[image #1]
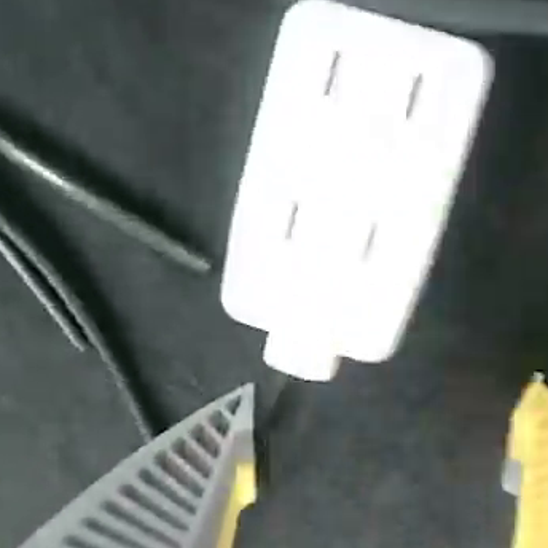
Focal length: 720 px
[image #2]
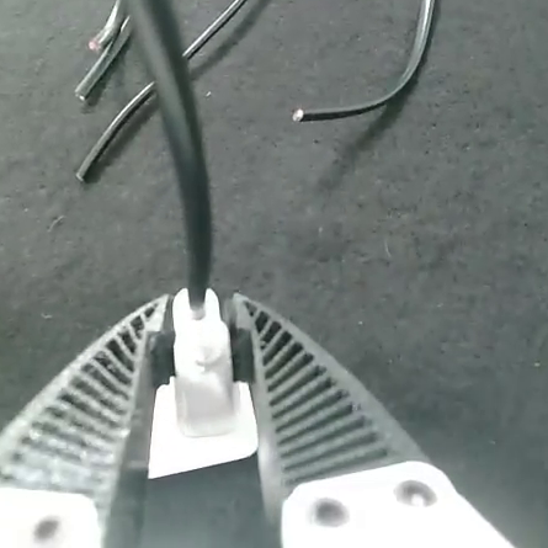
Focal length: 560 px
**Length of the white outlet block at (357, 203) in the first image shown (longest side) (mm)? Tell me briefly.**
About 61 mm, I think.

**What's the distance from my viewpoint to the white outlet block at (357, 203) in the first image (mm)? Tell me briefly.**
Close to 120 mm.

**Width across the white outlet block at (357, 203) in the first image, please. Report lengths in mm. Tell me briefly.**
roughly 35 mm

